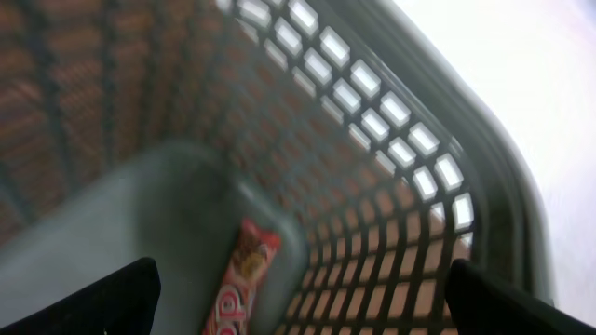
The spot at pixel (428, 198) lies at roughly 26.4 cm from the camera.
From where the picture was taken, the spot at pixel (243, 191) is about 37.1 cm away.
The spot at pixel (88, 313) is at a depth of 6.8 cm.
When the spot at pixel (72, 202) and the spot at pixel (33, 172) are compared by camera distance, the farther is the spot at pixel (72, 202).
